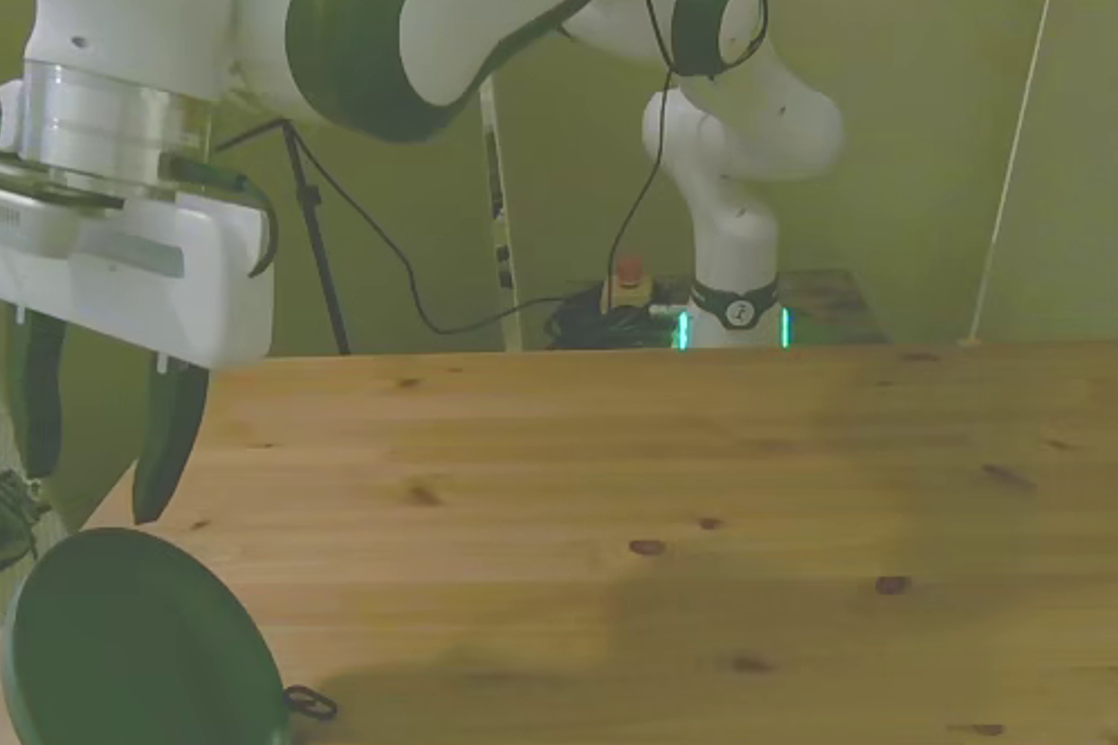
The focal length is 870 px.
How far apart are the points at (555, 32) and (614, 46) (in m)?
0.068
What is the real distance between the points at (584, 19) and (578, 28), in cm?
1.6
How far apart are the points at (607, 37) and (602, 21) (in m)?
0.015
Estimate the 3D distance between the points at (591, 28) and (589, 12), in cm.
1.4
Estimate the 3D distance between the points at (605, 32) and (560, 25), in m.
0.056
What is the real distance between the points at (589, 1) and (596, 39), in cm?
3.6
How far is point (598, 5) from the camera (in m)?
0.757
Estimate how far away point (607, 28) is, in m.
0.767
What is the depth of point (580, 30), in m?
0.790
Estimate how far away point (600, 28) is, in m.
0.772
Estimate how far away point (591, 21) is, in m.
0.772
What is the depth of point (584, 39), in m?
0.799
